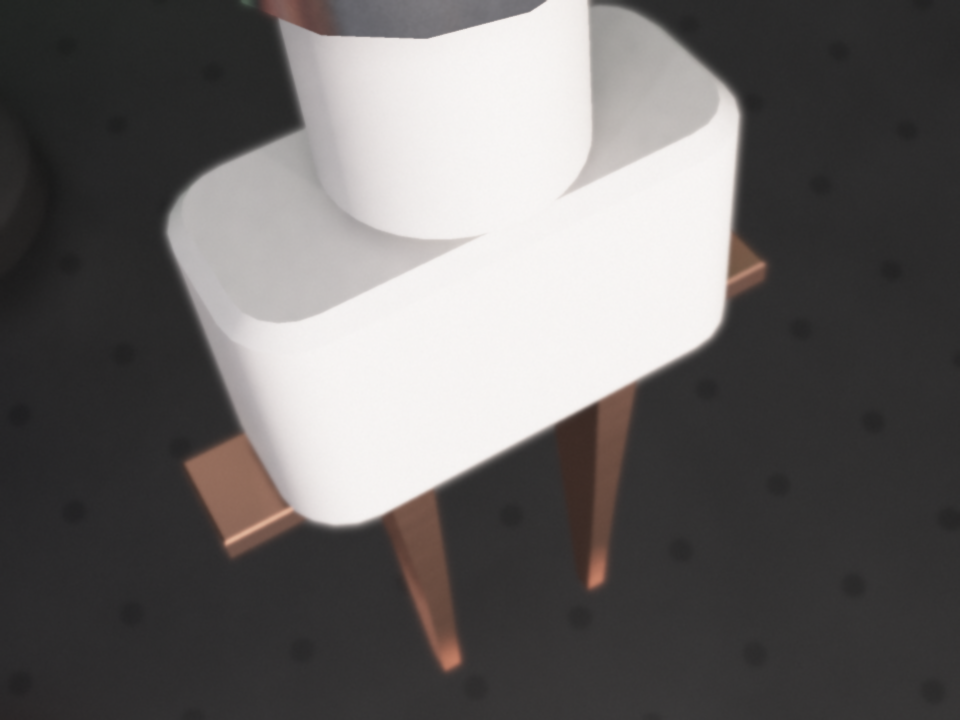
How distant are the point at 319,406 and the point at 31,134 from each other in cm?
40.6

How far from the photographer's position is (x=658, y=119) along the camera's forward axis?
9.01 inches

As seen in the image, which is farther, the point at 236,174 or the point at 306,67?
the point at 236,174

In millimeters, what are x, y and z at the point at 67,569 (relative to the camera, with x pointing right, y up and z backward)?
(-162, -82, -533)

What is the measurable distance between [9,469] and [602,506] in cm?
31.1

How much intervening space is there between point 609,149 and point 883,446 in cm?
36.1

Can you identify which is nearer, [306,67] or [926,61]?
[306,67]

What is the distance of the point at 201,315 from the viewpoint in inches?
9.11

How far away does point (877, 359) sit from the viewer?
562mm

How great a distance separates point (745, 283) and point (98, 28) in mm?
424

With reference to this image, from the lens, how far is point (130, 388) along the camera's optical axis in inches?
21.97

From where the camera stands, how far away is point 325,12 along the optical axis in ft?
0.561

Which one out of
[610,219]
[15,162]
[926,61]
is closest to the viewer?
[610,219]

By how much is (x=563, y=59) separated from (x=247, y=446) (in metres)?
0.108

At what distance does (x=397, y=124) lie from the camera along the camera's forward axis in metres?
0.194

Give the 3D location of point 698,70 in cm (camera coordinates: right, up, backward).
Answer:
(3.8, 5.0, -23.5)

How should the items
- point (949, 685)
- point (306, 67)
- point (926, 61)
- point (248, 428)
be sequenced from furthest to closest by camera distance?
point (926, 61)
point (949, 685)
point (248, 428)
point (306, 67)

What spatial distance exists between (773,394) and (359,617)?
190mm

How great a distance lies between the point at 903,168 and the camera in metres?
0.591

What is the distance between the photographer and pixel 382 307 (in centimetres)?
21.1

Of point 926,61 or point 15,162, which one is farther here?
point 926,61

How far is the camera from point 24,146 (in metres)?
0.559

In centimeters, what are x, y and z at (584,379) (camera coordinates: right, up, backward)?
(2.0, -0.4, -25.3)
